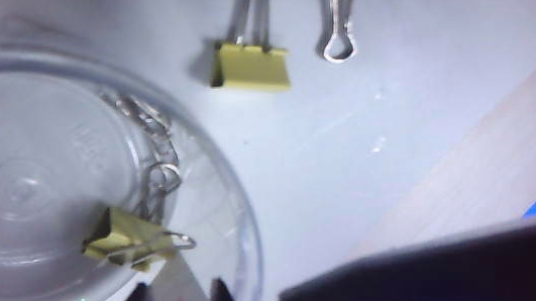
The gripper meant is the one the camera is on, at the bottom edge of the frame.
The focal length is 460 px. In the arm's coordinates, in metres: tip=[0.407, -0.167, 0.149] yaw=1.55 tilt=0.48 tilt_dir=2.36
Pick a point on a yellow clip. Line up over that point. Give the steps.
Yellow clip: pixel (124, 238)
Spot straight below the gripper: (137, 193)
Gap right in the picture: about -0.006 m
Gap up in the picture: about -0.010 m
Picture right, in the arm's axes = (cos(yaw), sin(yaw)) = (cos(1.55), sin(1.55)) = (0.021, 1.000)
Picture up, in the arm's axes = (-sin(yaw), cos(yaw)) = (-1.000, 0.021)
Move = gap right * picture right + gap up * picture up = -0.006 * (0.021, 1.000) + (-0.010) * (-1.000, 0.021) = (0.010, -0.006) m
Goal = tip + move = (0.407, -0.167) + (0.010, -0.006) = (0.417, -0.173) m
Distance to move = sqrt(0.010^2 + (-0.006)^2) = 0.012 m
Lined up already (within 0.02 m)? 0.012 < 0.02, so yes
